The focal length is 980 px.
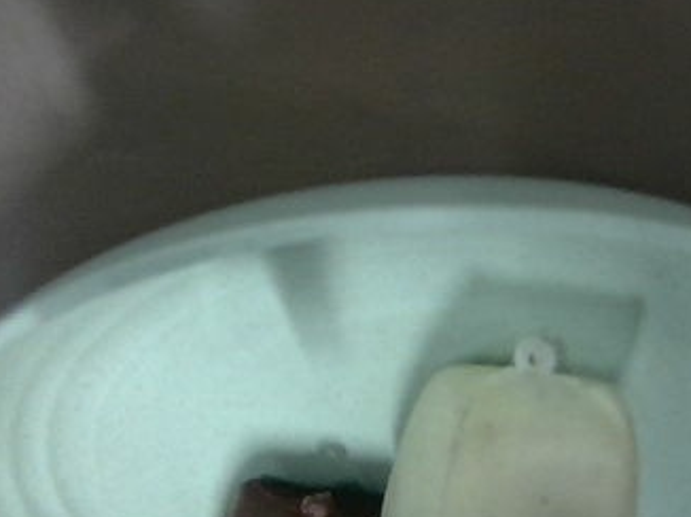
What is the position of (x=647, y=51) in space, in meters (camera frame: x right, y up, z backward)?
(0.041, 0.028, -0.128)

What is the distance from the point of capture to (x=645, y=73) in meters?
0.131

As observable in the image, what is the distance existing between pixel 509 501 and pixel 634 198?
2.01 inches

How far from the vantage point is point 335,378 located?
178 millimetres

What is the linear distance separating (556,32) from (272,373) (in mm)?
81

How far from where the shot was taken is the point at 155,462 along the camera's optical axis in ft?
0.647

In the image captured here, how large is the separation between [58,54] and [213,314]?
0.165 ft

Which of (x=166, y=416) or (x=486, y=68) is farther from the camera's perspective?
(x=166, y=416)

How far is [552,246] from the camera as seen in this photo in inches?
5.93

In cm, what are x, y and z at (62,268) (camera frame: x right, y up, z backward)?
(-4.5, -0.1, -16.5)

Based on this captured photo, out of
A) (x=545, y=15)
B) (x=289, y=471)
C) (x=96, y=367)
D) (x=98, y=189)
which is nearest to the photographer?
(x=545, y=15)

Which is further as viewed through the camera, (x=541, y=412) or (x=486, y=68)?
(x=541, y=412)

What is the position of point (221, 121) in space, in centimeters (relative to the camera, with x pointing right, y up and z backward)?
(-1.7, 1.9, -14.1)

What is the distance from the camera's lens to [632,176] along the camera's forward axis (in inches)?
5.69

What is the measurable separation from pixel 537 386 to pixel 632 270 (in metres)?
0.024

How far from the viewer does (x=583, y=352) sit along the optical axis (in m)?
0.170

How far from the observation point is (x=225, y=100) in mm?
139

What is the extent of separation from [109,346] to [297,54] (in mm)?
66

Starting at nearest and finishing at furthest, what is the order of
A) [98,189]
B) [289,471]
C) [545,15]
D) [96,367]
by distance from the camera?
[545,15] → [98,189] → [96,367] → [289,471]

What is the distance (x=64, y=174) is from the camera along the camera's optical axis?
0.491 feet

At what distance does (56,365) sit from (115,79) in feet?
0.184

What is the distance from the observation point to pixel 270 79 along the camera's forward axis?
0.135m

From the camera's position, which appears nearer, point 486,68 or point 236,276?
point 486,68
